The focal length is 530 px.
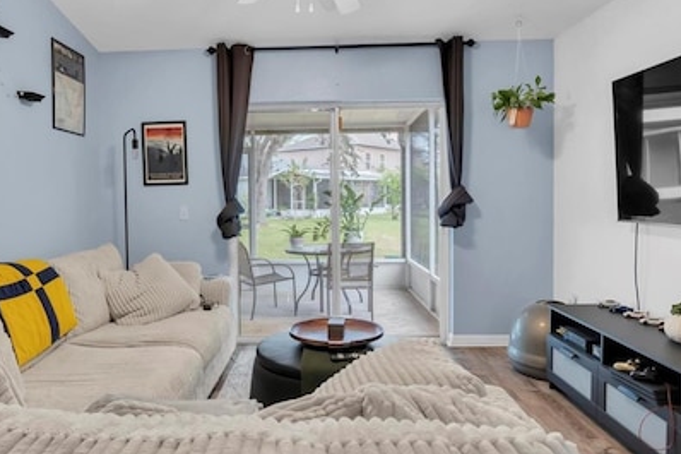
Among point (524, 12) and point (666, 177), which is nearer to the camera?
point (666, 177)

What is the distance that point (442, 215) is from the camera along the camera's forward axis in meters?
4.47

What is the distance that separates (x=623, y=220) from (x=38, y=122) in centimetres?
381

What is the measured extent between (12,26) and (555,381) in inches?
159

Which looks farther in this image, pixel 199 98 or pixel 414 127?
pixel 414 127

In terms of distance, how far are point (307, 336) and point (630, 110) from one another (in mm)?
2348

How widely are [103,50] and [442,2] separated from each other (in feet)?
9.10

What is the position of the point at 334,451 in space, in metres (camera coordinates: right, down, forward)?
(-0.01, 0.30, 0.72)

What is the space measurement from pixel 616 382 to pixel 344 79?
9.54 feet

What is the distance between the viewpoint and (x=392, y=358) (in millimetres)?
1422

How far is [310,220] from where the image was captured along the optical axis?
4.84m

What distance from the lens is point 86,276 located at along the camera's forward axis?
10.4 ft

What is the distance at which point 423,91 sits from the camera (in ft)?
14.6

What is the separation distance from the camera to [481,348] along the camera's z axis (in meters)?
4.54

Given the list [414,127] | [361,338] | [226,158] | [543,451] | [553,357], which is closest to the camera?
[543,451]

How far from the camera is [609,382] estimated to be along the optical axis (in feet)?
9.63

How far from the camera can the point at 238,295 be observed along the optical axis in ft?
15.3

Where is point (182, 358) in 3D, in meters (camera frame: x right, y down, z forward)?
(-0.80, 0.66, 2.61)

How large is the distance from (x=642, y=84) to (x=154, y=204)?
11.8ft

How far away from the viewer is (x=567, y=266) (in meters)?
4.41

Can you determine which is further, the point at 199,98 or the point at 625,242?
the point at 199,98

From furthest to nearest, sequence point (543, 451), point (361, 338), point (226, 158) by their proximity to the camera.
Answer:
point (226, 158) → point (361, 338) → point (543, 451)

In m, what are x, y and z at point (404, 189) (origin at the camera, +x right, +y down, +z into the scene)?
(0.65, -0.39, 5.59)
